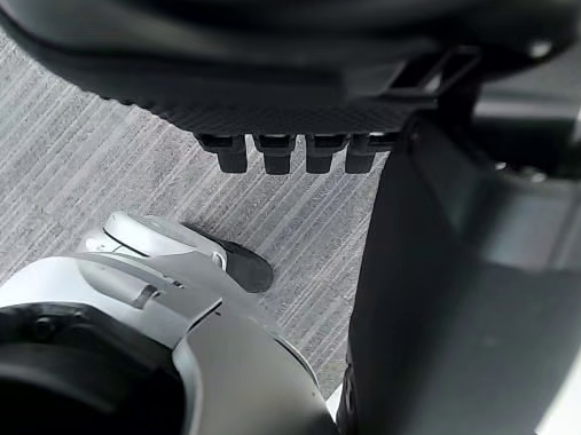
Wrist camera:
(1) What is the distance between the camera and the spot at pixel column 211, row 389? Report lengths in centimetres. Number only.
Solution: 9.0
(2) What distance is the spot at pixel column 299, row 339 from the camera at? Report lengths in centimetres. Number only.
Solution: 59.4
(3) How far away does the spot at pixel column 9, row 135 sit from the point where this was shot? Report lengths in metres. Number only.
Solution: 0.572
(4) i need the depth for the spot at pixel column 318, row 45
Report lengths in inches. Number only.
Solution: 1.8
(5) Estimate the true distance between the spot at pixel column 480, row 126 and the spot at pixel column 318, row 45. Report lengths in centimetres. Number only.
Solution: 2.4
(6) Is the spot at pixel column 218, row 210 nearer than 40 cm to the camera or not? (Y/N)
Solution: N
